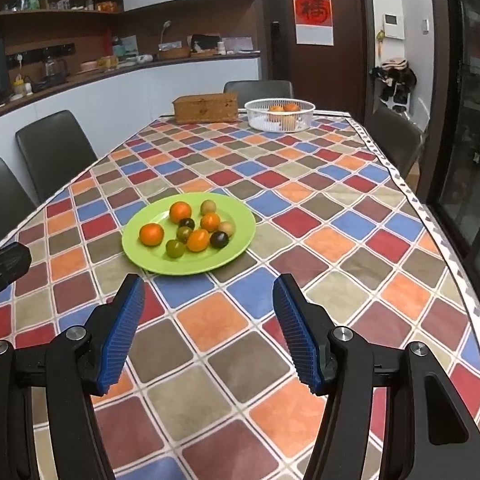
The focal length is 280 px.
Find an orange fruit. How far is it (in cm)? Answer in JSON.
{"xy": [150, 234], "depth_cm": 43.3}
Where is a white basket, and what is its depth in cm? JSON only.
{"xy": [263, 120], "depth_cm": 91.2}
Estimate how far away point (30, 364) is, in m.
0.063
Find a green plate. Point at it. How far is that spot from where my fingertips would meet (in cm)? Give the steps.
Where the fingertips would meet: at (211, 280), depth ≈ 12.9 cm
Green plate: at (155, 260), depth ≈ 40.6 cm
Forward = object depth − fingertip depth = 40.6 − 12.9 = 27.7 cm
Right of the fingertips ≈ -8.1 cm
Down from the fingertips ≈ 4.8 cm
Straight-line distance = √(forward² + right² + down²) = √(27.7² + (-8.1)² + 4.8²) = 29.3 cm
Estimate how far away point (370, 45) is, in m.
1.749
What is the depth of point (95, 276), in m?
0.402
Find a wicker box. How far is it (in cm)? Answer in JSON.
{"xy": [218, 107], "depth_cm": 105.4}
